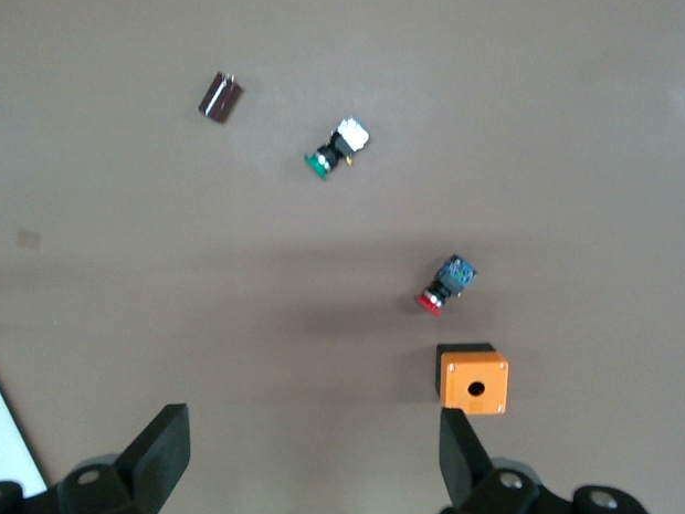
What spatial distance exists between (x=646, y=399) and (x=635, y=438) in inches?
2.48

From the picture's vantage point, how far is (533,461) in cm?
62.6

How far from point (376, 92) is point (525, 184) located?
22.2 cm

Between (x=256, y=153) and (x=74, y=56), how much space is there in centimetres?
24.4

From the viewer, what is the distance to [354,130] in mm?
508

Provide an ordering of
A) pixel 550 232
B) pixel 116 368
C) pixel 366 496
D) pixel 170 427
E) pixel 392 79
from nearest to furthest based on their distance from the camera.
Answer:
1. pixel 170 427
2. pixel 392 79
3. pixel 550 232
4. pixel 116 368
5. pixel 366 496

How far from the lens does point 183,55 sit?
0.515 m

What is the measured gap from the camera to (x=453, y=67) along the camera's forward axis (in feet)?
1.689

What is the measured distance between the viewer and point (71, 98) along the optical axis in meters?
0.526

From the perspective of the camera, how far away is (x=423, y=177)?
54.2 cm

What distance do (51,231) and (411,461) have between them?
1.951 feet

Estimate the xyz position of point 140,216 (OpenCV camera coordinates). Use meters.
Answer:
(-0.262, -0.053, 0.556)

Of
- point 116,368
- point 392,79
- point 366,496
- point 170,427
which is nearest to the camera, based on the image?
point 170,427

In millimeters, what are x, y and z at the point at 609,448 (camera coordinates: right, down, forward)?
(395, 283, 620)

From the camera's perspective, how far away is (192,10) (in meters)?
0.504

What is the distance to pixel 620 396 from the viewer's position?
60.3cm

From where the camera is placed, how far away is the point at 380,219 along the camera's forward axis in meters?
0.554

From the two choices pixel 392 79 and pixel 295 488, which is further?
pixel 295 488

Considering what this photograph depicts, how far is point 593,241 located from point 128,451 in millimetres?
593

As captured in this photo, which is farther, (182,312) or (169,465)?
(182,312)

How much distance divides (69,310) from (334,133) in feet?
1.419

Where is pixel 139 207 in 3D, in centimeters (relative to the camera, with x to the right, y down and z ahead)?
(-26.2, -6.4, 55.3)

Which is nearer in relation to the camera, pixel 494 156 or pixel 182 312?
pixel 494 156
